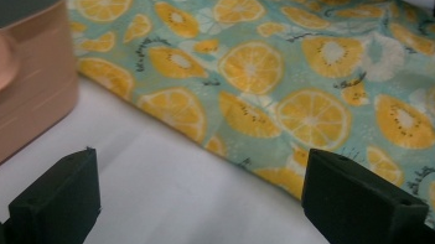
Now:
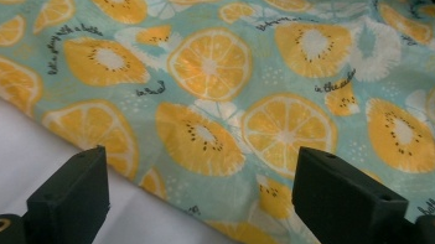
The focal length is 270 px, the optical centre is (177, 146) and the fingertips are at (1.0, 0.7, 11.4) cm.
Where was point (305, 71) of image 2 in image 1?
[325, 72]
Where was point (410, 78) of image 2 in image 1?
[412, 79]
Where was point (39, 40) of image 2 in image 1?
[128, 48]
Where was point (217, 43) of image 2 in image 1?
[256, 52]
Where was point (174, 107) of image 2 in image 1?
[228, 94]
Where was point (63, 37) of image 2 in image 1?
[148, 45]
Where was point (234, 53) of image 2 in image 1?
[270, 60]
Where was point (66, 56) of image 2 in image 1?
[151, 58]
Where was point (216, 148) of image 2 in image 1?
[261, 120]
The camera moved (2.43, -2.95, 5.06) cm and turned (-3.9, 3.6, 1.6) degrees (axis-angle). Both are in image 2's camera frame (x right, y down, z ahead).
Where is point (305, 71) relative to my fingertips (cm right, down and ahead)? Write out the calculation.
In image 1: (325, 72)
Lens distortion: small
With the camera's turn undone = (325, 72) rotated by (3.9, -3.6, -1.6) degrees = (304, 51)
Disparity in y = 51 - 71 = -20 px
Pixels from centre = 51 - 146 = -95 px
Depth = (focal length × move down - pixels from centre × move ahead) / disparity = (270 × (-2.95) - (-95) × 5.06) / (-20) = (-796.5 - (-480.7)) / (-20) = -315.8 / (-20) = 15.8 cm
Right of the camera = (x - centre x) × depth / focal length = (305 - 177) × 15.8 / 270 = 7.5 cm
Down from the camera = (y - centre y) × depth / focal length = (71 - 146) × 15.8 / 270 = -4.4 cm
From the fingertips = (right, down, depth) - fingertips = (7.5, -4.4, 15.8) - (1.0, 0.7, 11.4) = (6.5, -5.1, 4.4) cm
Between the fingers? no
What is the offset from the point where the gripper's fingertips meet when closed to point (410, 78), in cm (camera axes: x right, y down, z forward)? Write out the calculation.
In image 1: (412, 79)
Lens distortion: small
With the camera's turn undone = (412, 79) rotated by (3.9, -3.6, -1.6) degrees = (386, 57)
Disparity in x = 386 - 410 = -24 px
Pixels from centre = 386 - 177 = 209 px
Depth = (focal length × move right - pixels from centre × move ahead) / disparity = (270 × 2.43 - 209 × 5.06) / (-24) = (656.1 - 1057.54) / (-24) = -401.44 / (-24) = 16.7 cm
Right of the camera ≈ 14.6 cm
Down from the camera ≈ -4.3 cm
From the fingertips = (right, down, depth) - fingertips = (14.6, -4.3, 16.7) - (1.0, 0.7, 11.4) = (13.6, -5.0, 5.3) cm
Between the fingers? no
